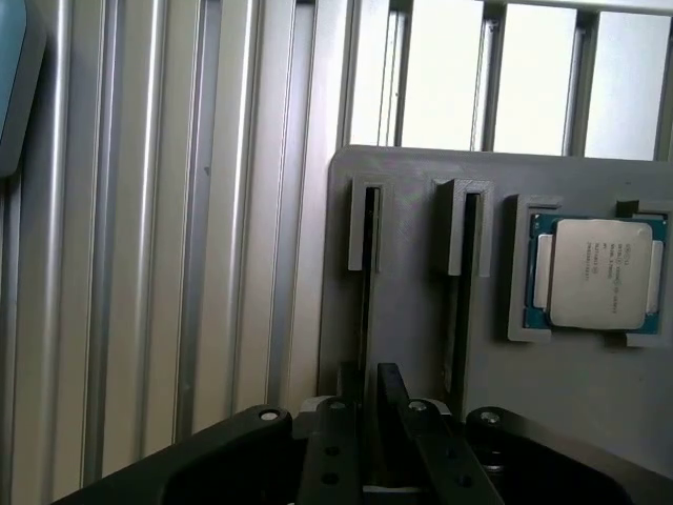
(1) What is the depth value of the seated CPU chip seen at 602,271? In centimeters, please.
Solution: Depth: 16 cm.
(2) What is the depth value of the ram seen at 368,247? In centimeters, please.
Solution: Depth: 16 cm.
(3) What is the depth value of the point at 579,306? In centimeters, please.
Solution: Depth: 16 cm.
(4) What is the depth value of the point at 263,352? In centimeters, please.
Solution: Depth: 18 cm.
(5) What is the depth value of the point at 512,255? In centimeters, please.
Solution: Depth: 16 cm.
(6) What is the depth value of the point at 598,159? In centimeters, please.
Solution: Depth: 17 cm.
